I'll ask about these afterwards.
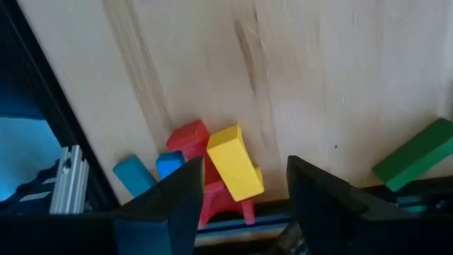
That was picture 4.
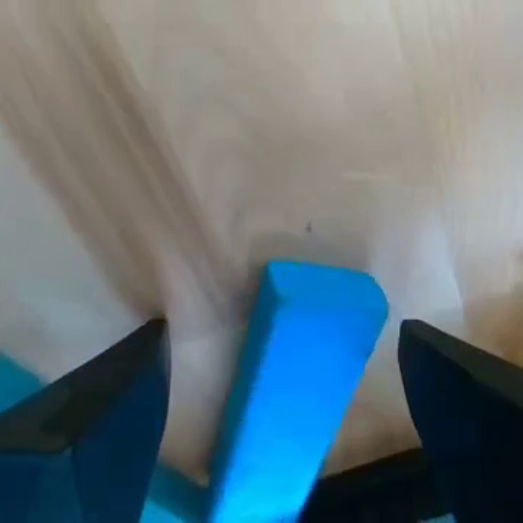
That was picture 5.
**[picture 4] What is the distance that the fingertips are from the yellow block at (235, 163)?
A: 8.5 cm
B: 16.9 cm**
A

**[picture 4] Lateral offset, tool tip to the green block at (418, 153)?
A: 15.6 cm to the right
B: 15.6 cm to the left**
A

